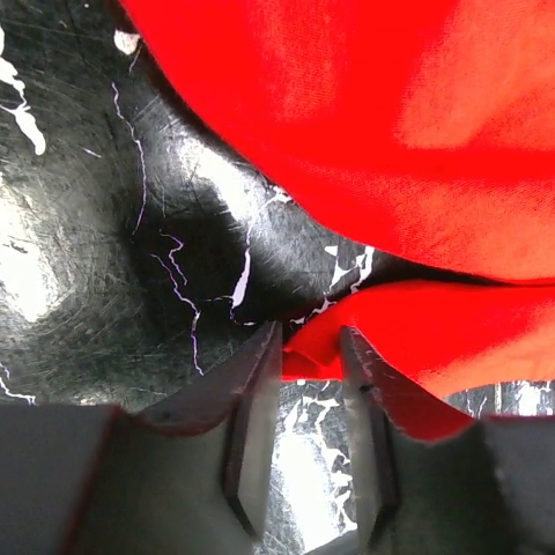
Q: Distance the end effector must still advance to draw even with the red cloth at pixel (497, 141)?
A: Approx. 4.2 centimeters
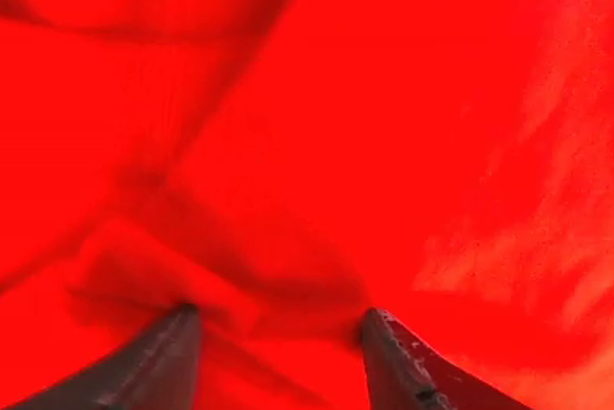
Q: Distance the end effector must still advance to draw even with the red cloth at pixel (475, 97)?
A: Approx. 3.2 centimeters
